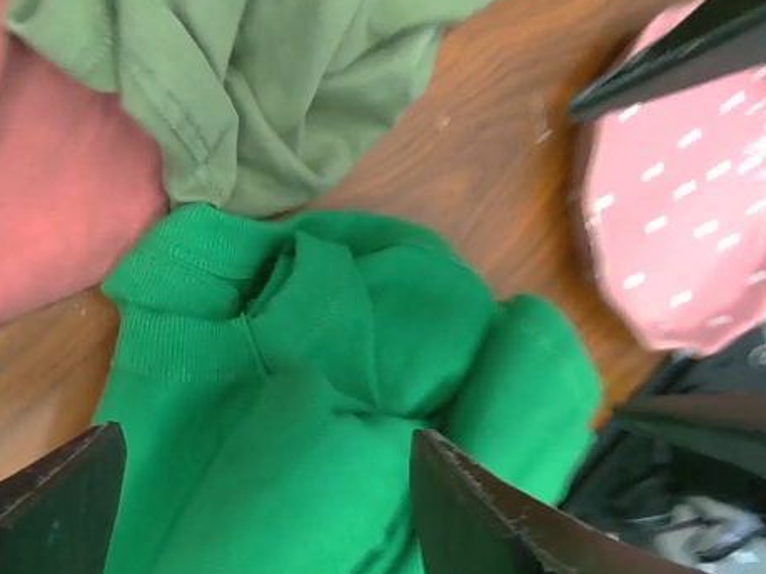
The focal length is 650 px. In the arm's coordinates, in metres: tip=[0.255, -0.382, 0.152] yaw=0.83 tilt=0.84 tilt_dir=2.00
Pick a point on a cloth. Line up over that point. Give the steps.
Cloth: at (266, 52)
Going straight down, the gripper lands at: (171, 381)
Error right in the picture ≈ 0.028 m
Error up in the picture ≈ 0.111 m
Picture right, in the arm's axes = (cos(yaw), sin(yaw)) = (cos(0.83), sin(0.83)) = (0.675, 0.738)
Picture up, in the arm's axes = (-sin(yaw), cos(yaw)) = (-0.738, 0.675)
Move = error right × picture right + error up × picture up = 0.028 × (0.675, 0.738) + 0.111 × (-0.738, 0.675) = (-0.063, 0.096) m
New position = tip + move = (0.255, -0.382) + (-0.063, 0.096) = (0.192, -0.286) m
Length of the move = √((-0.063)² + 0.096²) = 0.115 m
Lined up before moving (within 0.02 m)? 0.115 ≥ 0.02, so no
